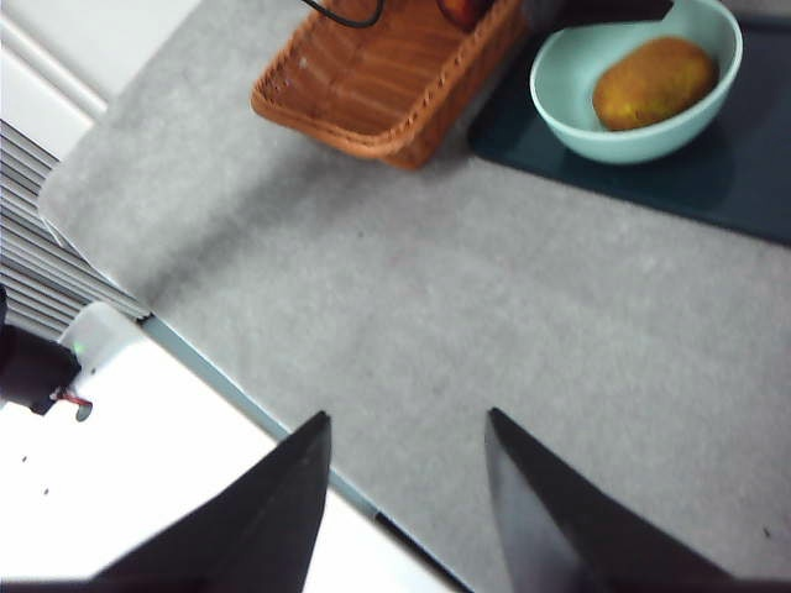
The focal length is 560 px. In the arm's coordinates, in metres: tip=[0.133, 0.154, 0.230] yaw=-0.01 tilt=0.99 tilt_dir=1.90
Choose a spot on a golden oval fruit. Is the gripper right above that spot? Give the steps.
Golden oval fruit: at (655, 80)
Where the gripper would land: (590, 546)
Gap right in the image ≈ 0.088 m
Gap up in the image ≈ 0.249 m
Image right, in the arm's axes = (cos(yaw), sin(yaw)) = (cos(-0.01), sin(-0.01)) = (1.000, -0.010)
Image up, in the arm's axes = (-sin(yaw), cos(yaw)) = (0.010, 1.000)
Move = gap right × image right + gap up × image up = 0.088 × (1.000, -0.010) + 0.249 × (0.010, 1.000) = (0.090, 0.248) m
Target = tip + move = (0.133, 0.154) + (0.090, 0.248) = (0.223, 0.402) m
Length of the move = √(0.090² + 0.248²) = 0.264 m
Lined up (within 0.02 m)? 0.264 ≥ 0.02, so no
